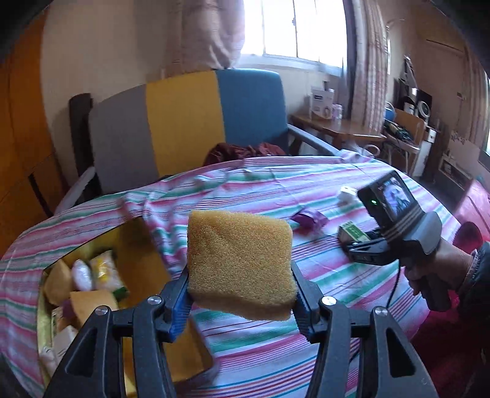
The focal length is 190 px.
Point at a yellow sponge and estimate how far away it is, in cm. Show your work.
Location: (239, 254)
Edges: (187, 264), (290, 265)
Apparent size = sqrt((290 - 187)^2 + (265 - 264)^2) = 103 px
Real size ≈ 5.4 cm
Depth = focal length * real size / apparent size = 190 * 5.4 / 103 = 10.0 cm
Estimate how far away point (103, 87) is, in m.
0.754
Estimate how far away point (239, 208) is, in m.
0.404
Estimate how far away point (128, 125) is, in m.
0.772
